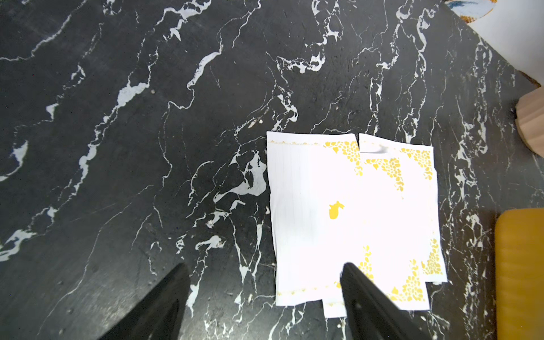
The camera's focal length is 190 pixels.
Prompt: Tell me the distance between the point at (127, 259) and the point at (138, 128).
[A] 7in
[B] 2in
[C] 4in
[D] 14in
Response: C

Prompt: Find out if the point at (192, 97) is farther than 3.3in from the camera
[A] Yes
[B] No
Response: A

Prompt: I'm wondering how far the point at (114, 21) is from the point at (387, 294).
[A] 13in
[B] 7in
Response: A

Prompt: Measured from the camera, is the point at (85, 318) farther than the point at (387, 294)?
[A] Yes
[B] No
Response: B

Prompt: Which has the lower depth value, the point at (127, 259) or the point at (216, 114)?
[A] the point at (216, 114)
[B] the point at (127, 259)
Response: B

Prompt: Tell me the distance from the camera to the point at (114, 21).
[A] 12in
[B] 6in
[C] 23in
Response: B

Prompt: Report the depth value at the point at (138, 128).
[A] 6in
[B] 19in
[C] 11in
Response: A

Prompt: I'd like to know the distance between the point at (192, 97) and the point at (85, 318).
[A] 4in
[B] 7in
Response: B

